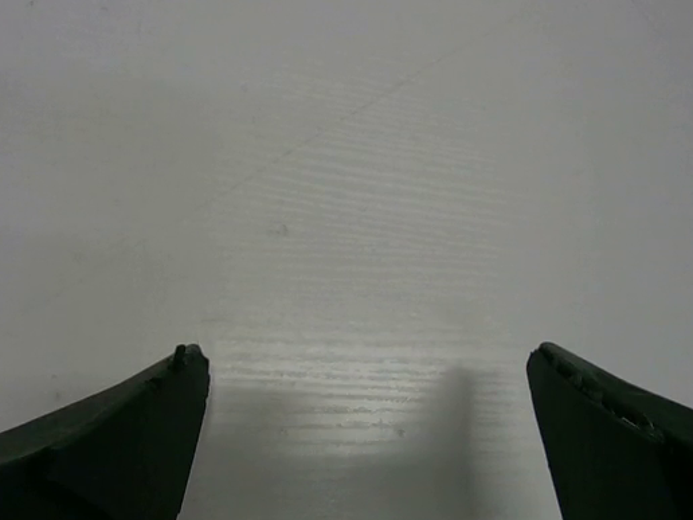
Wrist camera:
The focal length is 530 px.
What's the length of the vector from the point at (445, 356) to the point at (296, 210)? Measure in cm. Answer in JSON.
=> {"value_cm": 6.9}
please estimate depth for the point at (296, 210)
Measure in cm. Answer in JSON.
=> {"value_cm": 17.8}
In the actual world, the point at (445, 390) is how far from the point at (73, 151)? Measure in cm. Answer in JSON.
=> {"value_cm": 14.1}
The point at (293, 485) is how far from the camera? Measure in cm. Answer in JSON.
=> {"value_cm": 15.2}
What distance separates the point at (445, 390) from the camera? Measure in cm. Answer in JSON.
=> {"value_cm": 16.7}
At what distance from the camera does the point at (445, 356) appear? Measure in cm. Answer in JSON.
=> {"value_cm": 17.1}
Can you tell how far the point at (516, 380) is from the camera? Measure in cm. Answer in JSON.
=> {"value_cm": 17.2}
